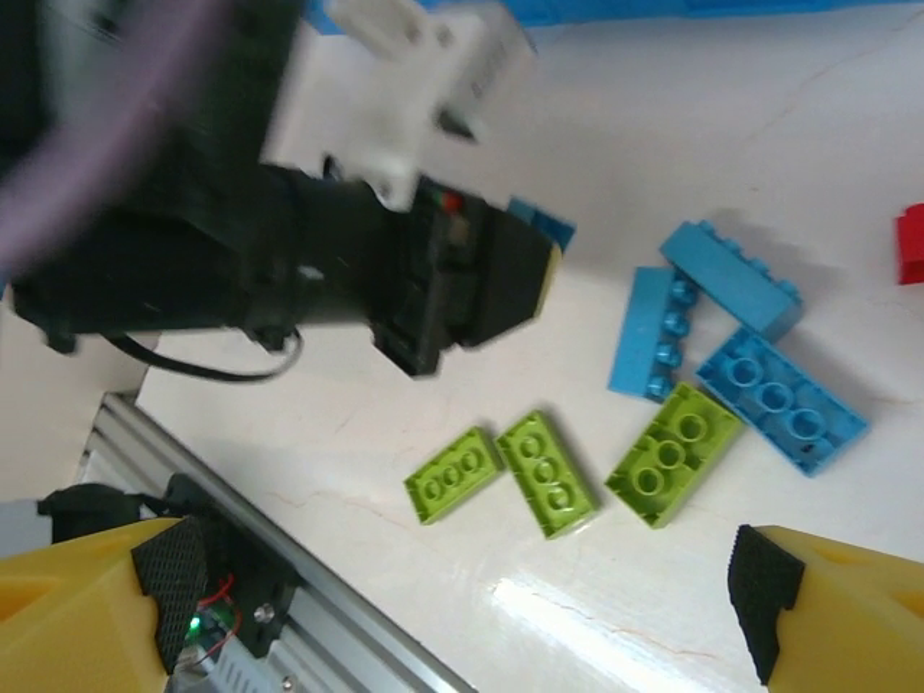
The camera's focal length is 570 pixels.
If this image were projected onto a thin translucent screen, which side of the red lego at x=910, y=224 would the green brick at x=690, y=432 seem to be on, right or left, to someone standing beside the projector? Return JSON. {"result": "left"}
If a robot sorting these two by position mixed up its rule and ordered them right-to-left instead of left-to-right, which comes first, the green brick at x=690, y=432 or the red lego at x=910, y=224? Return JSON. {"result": "the red lego"}
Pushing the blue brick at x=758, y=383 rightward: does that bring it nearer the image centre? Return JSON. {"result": "no"}
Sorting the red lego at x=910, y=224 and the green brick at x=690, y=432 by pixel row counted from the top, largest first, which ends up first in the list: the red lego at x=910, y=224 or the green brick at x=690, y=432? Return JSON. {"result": "the green brick"}
